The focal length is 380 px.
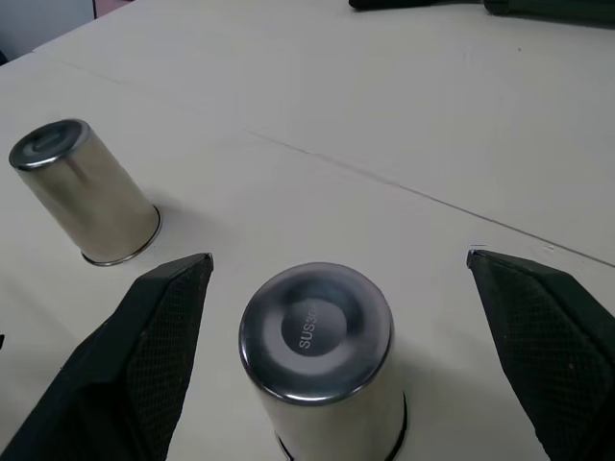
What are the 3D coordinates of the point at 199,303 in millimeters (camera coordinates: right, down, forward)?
(-26, 18, 94)

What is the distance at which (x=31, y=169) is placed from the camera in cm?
19.1

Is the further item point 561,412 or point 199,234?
point 199,234

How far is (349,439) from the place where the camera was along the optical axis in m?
0.118

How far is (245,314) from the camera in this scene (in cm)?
11.6

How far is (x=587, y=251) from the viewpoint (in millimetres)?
194

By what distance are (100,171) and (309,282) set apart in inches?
6.11

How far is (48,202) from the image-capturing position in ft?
0.679

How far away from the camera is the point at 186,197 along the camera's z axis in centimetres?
27.2

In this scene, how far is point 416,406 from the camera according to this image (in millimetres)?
147

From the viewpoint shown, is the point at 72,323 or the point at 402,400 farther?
the point at 72,323

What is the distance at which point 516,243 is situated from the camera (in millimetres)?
203

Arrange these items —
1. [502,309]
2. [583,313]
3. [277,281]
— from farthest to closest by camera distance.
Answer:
1. [277,281]
2. [502,309]
3. [583,313]

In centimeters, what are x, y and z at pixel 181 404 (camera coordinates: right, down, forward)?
(-2.5, 3.6, 7.8)

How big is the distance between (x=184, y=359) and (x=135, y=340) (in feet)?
0.063

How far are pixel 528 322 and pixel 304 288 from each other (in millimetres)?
60

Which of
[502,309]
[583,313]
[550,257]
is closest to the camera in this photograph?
[583,313]

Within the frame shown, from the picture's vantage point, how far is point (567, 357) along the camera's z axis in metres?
0.065

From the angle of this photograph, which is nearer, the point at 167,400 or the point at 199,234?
the point at 167,400

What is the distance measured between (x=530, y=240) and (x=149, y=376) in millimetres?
206

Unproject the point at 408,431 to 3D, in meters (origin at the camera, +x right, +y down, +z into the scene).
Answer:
(0.040, 0.077, 0.144)

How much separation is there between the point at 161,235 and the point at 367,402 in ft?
0.622
